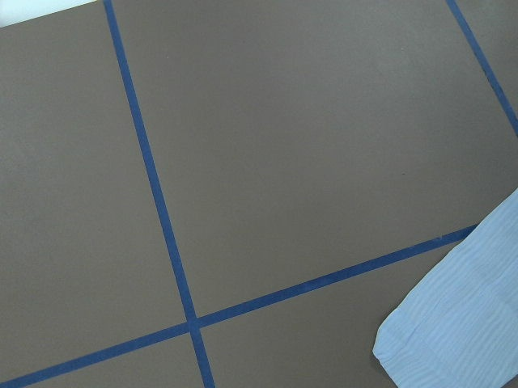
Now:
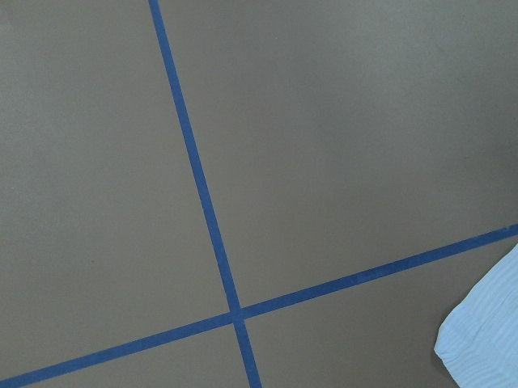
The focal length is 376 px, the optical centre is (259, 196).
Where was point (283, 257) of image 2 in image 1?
[235, 270]
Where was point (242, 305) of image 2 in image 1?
[198, 315]
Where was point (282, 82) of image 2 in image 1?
[234, 107]
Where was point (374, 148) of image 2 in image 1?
[318, 167]
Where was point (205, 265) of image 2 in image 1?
[163, 279]
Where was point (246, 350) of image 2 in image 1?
[201, 356]
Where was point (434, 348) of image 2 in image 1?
[372, 350]
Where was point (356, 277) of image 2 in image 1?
[302, 286]
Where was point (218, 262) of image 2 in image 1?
[176, 276]
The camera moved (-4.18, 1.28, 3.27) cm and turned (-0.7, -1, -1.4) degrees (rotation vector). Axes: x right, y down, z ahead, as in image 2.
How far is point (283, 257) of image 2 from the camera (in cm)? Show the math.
In image 1: (235, 270)
Lens distortion: small
Corrected for the turn = (235, 270) rotated by (0.7, 1, 1.4) degrees = (240, 265)
Shift in x = 240 - 283 = -43 px
Pixels from centre = 240 - 259 = -19 px
Depth = (focal length * move right - pixels from centre * move ahead) / shift = (376 * (-4.18) - (-19) * 3.27) / (-43) = (-1571.68 - (-62.13)) / (-43) = -1509.55 / (-43) = 35.1 cm
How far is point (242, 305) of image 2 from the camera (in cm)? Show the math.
In image 1: (198, 315)
Lens distortion: small
Corrected for the turn = (198, 315) rotated by (0.7, 1, 1.4) degrees = (202, 308)
Shift in x = 202 - 242 = -40 px
Pixels from centre = 202 - 259 = -57 px
Depth = (focal length * move right - pixels from centre * move ahead) / shift = (376 * (-4.18) - (-57) * 3.27) / (-40) = (-1571.68 - (-186.39)) / (-40) = -1385.29 / (-40) = 34.6 cm
